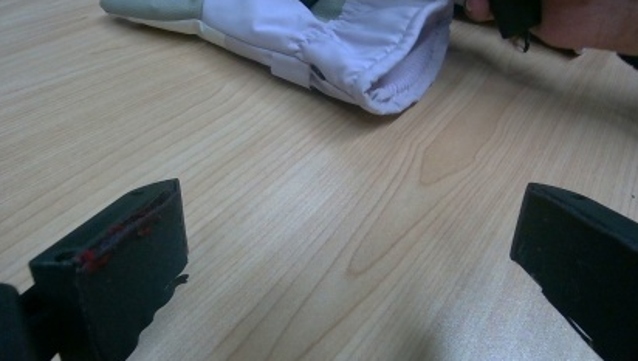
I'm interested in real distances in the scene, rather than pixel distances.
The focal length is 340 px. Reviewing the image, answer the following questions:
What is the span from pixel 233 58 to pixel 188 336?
0.587ft

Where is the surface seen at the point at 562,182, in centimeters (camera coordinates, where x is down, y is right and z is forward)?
(0.1, 11.8, 16.2)

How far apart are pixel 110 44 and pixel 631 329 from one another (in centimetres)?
29.3

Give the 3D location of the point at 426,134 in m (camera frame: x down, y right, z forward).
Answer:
(-0.025, 0.058, 0.182)

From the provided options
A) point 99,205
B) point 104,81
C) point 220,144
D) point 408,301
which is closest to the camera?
point 408,301

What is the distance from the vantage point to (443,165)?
0.167 m

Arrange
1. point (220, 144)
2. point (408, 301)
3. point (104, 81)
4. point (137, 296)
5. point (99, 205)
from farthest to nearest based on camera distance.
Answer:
point (104, 81)
point (220, 144)
point (99, 205)
point (408, 301)
point (137, 296)

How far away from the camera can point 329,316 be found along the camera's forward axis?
0.382 ft

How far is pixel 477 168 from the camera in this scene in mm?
167

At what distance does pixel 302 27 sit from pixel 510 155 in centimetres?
13.0

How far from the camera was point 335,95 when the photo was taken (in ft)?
0.601

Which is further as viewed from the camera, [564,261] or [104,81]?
[104,81]

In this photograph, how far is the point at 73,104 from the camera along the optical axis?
18.8 cm

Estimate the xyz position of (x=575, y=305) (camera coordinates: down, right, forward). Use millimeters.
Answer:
(26, 54, 70)

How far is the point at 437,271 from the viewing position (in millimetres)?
129

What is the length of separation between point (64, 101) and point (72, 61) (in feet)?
0.154

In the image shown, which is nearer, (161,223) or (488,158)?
(161,223)

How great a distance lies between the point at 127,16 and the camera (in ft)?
0.783

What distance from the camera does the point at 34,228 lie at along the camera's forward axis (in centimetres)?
13.4

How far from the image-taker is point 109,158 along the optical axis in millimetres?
161

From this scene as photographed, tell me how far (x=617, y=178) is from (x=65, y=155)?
0.270 m

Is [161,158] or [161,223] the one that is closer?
[161,223]

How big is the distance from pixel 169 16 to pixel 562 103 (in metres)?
0.258
